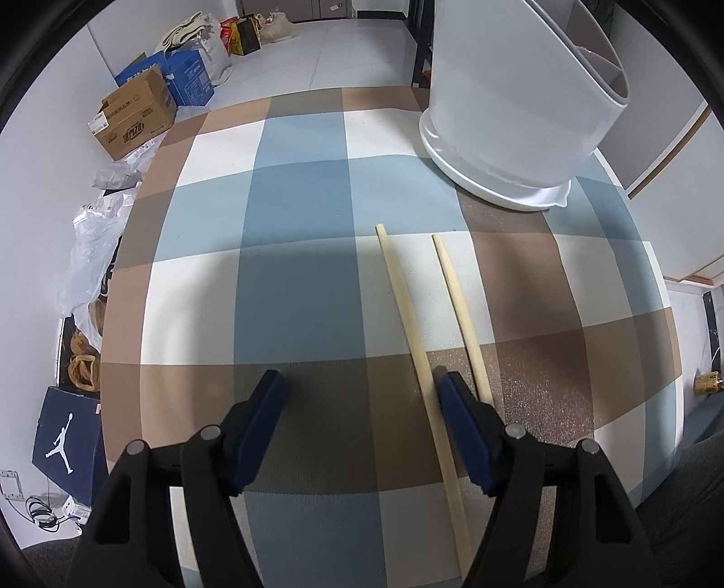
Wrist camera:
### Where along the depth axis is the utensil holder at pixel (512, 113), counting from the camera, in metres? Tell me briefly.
0.092 metres or so.

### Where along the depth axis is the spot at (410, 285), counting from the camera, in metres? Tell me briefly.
About 0.141 metres.

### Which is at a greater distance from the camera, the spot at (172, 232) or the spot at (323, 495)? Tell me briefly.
My answer is the spot at (172, 232).

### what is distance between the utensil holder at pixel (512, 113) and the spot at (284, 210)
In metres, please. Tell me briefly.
It's about 0.136 metres.

